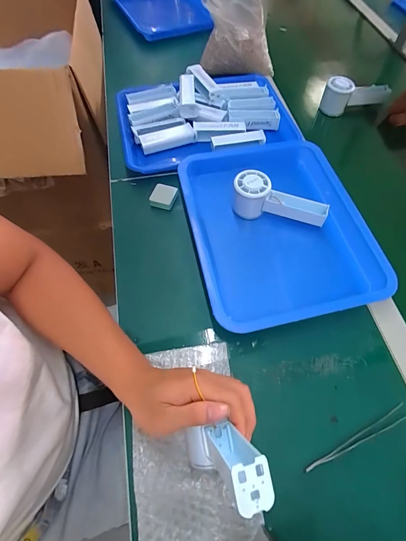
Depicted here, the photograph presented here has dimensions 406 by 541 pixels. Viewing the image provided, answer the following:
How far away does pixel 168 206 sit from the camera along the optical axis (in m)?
0.496

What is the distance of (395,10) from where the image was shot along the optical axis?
101.2 centimetres

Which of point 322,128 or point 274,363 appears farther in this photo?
point 322,128

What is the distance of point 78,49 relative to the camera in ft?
2.343

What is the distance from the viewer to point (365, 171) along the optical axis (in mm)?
715

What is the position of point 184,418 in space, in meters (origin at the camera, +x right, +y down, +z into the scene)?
(-0.014, 0.138, 0.277)

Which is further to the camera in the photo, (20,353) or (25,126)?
(25,126)

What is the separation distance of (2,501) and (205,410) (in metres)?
0.209

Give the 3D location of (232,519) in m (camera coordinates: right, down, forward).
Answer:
(0.032, 0.249, 0.294)

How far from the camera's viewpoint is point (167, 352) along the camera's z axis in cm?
38.6

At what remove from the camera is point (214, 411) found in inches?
10.76

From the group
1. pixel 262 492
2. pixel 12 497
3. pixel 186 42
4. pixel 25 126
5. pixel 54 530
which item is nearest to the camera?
pixel 262 492

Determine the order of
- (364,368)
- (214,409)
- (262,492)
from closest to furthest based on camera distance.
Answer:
(262,492) < (214,409) < (364,368)

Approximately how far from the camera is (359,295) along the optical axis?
0.385 meters

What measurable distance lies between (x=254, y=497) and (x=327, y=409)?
0.628ft

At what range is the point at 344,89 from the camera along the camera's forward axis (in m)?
0.589

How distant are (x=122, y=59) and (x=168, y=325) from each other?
0.959m

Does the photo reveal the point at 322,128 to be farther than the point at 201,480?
Yes

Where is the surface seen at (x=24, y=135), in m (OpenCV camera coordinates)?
(-0.309, -0.240, 0.548)

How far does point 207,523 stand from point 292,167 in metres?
0.528

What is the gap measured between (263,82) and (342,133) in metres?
0.218

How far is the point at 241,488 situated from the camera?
19.2 centimetres

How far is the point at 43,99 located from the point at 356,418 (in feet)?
2.240
